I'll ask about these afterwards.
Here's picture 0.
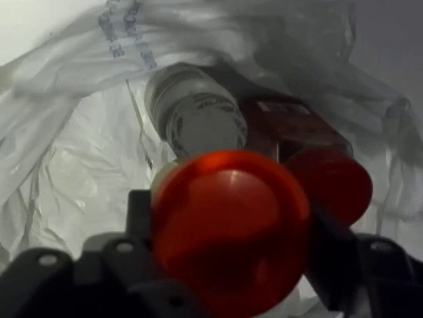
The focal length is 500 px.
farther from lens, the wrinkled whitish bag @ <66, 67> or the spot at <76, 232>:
The spot at <76, 232>
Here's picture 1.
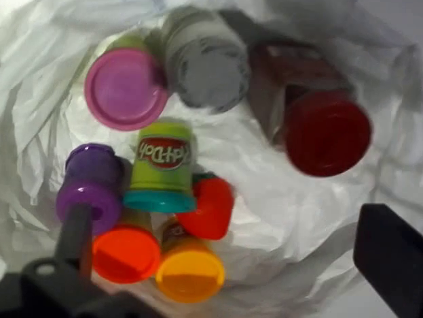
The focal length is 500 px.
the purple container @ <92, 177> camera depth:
32.8 centimeters
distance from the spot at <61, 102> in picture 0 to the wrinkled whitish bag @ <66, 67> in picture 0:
2.3 centimeters
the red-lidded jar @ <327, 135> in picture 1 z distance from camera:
26.3 centimeters
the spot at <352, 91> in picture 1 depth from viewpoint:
27.3 centimeters
